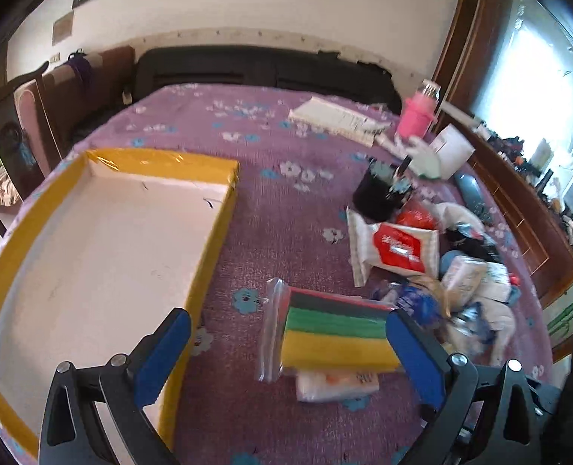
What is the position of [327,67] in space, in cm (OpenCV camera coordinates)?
(26.2, -108.1, 120.9)

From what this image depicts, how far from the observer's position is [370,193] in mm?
261

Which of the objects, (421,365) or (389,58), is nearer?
(421,365)

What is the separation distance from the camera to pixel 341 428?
0.118 m

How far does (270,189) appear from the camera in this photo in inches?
10.72

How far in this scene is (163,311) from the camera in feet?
0.497

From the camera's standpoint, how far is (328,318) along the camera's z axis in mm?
137

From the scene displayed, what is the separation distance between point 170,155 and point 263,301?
0.619 feet

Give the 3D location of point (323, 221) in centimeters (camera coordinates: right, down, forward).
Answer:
(4.1, -1.3, 25.4)

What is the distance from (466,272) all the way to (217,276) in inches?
9.03

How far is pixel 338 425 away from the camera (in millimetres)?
119

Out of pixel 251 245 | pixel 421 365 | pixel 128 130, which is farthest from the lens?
pixel 128 130

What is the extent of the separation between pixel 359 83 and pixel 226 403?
1690mm

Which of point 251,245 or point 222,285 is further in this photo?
point 251,245

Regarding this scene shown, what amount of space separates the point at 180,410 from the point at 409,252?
23.7 cm

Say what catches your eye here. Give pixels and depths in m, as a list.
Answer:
- small tissue packet [334,384]: 0.119 m
- black cup [376,201]: 0.259 m
- pink bottle [418,117]: 0.471 m
- yellow-walled tray [215,230]: 0.175 m
- red-labelled tissue pack [395,248]: 0.197 m

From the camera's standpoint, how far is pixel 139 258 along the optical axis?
0.577ft

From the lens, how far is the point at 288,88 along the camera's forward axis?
49.54 inches
